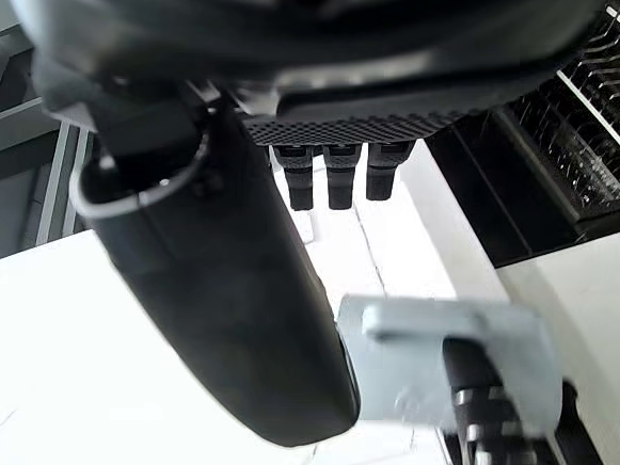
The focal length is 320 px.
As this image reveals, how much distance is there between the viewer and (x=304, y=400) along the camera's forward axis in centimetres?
7.1

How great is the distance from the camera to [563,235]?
31.0cm

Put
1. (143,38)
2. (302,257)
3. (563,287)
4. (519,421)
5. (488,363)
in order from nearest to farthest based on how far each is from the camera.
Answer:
1. (143,38)
2. (302,257)
3. (519,421)
4. (488,363)
5. (563,287)

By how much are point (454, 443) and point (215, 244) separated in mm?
220

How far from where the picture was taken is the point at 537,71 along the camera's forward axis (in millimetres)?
52

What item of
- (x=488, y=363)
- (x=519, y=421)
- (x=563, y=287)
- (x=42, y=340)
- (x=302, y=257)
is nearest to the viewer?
(x=302, y=257)

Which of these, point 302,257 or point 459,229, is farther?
point 459,229

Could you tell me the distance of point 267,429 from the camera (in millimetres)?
73

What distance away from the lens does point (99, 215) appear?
0.049 metres

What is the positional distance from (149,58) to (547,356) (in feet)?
0.622

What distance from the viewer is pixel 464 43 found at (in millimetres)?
46

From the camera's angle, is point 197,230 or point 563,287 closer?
point 197,230

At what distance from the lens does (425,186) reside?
317 millimetres

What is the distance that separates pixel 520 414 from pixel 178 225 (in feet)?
0.599

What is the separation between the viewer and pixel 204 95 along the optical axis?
0.052 metres

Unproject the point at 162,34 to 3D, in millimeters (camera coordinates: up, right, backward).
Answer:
(25, -19, -42)

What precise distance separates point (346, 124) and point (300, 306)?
1.75 inches

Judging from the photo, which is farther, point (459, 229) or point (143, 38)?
point (459, 229)

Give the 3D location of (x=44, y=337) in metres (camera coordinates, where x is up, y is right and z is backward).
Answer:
(-0.214, -0.540, -0.664)

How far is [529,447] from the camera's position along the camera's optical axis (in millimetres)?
109

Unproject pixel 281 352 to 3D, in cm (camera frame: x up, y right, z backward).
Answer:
(-2.4, -0.6, -6.4)

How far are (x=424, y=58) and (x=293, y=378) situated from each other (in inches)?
2.49

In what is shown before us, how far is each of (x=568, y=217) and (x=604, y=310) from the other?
0.325 feet
